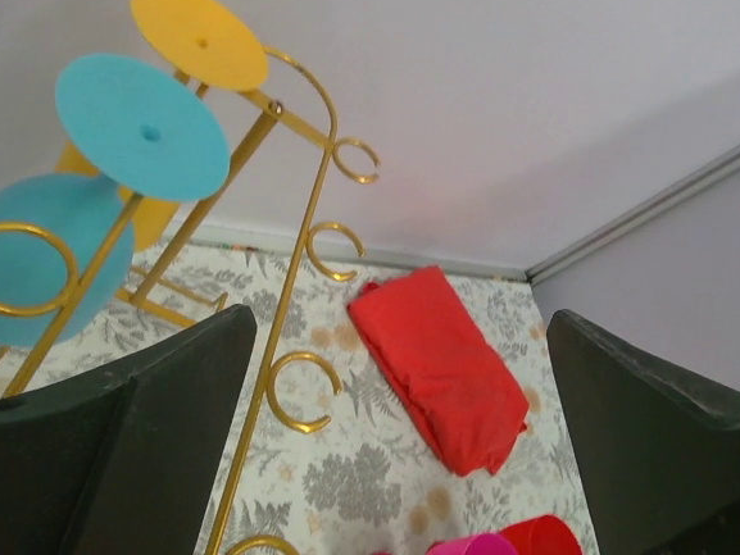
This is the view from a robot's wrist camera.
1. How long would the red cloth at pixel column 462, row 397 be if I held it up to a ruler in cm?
30.7
